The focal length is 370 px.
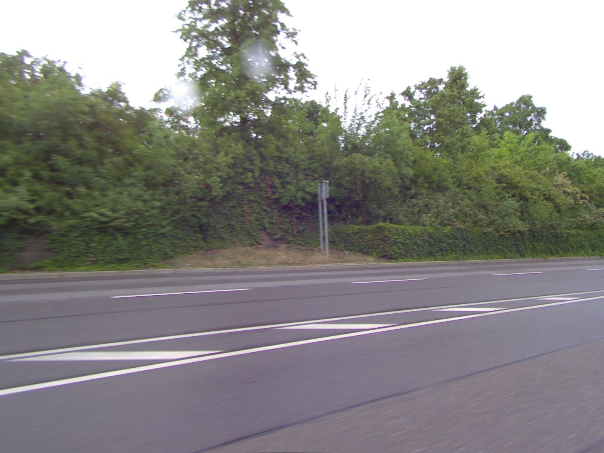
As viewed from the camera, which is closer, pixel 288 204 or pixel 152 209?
pixel 152 209

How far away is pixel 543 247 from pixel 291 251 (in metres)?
15.5

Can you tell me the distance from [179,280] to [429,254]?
1164 cm

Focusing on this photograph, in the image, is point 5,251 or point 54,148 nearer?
point 5,251

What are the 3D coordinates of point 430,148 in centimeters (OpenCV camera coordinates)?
(724, -424, 2131)

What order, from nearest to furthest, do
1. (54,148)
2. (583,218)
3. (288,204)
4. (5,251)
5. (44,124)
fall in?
(5,251), (44,124), (54,148), (288,204), (583,218)

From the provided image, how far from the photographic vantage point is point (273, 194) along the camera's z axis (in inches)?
609

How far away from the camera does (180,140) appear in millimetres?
14535

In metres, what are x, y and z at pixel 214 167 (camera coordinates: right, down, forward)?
(-3.51, -2.29, 14.77)

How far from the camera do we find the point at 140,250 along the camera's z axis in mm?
11181

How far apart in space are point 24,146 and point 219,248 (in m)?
6.72

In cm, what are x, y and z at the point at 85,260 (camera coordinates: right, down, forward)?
(-622, 94, 1043)

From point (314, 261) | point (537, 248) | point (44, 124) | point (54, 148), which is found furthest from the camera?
point (537, 248)

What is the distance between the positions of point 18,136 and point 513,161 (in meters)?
27.0

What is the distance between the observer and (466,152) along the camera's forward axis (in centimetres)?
2355

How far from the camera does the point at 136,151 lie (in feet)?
42.3

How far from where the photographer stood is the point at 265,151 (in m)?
15.6

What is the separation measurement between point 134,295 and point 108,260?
4043 millimetres

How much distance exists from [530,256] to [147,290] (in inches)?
764

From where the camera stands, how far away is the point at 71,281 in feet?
28.6

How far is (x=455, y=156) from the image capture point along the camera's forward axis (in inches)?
880

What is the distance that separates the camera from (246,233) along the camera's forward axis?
48.8 ft

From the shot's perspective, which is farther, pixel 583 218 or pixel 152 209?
pixel 583 218
